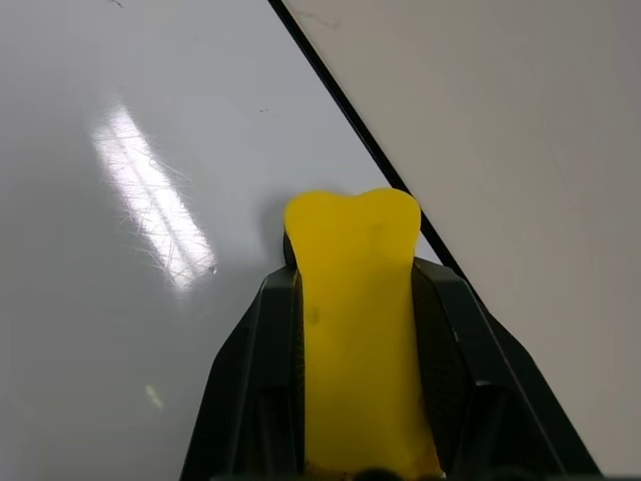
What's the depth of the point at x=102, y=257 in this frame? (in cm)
10 centimetres.
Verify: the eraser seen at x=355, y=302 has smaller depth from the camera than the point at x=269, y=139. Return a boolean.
True
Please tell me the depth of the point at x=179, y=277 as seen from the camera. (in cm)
10 centimetres.
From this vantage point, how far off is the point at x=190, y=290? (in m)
0.10 metres.
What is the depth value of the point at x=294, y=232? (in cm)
9 centimetres.
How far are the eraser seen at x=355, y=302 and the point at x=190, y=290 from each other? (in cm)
4 centimetres.
